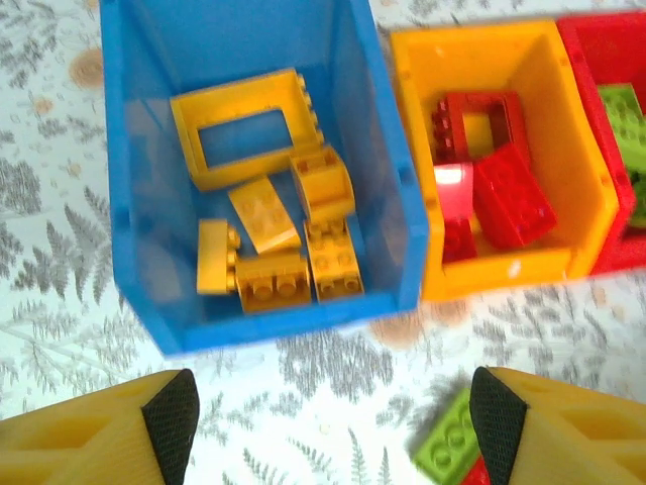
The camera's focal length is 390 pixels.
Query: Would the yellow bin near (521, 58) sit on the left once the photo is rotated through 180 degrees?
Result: yes
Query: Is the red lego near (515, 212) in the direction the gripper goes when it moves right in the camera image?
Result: yes
